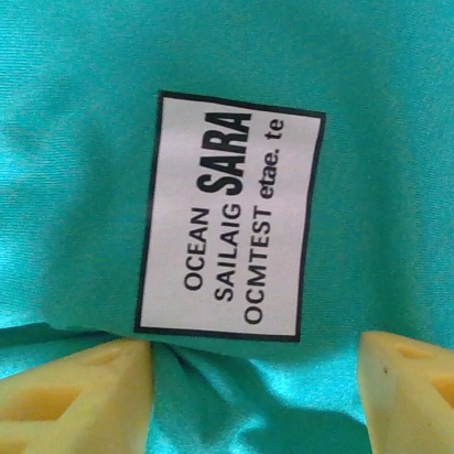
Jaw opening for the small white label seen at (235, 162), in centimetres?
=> 3.4 cm
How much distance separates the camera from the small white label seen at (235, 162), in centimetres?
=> 9.0 cm
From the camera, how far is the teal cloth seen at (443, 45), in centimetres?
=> 9.2 cm
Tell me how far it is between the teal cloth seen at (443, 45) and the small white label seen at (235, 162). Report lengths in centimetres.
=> 5.2 cm
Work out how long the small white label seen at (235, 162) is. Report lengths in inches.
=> 1.9 in
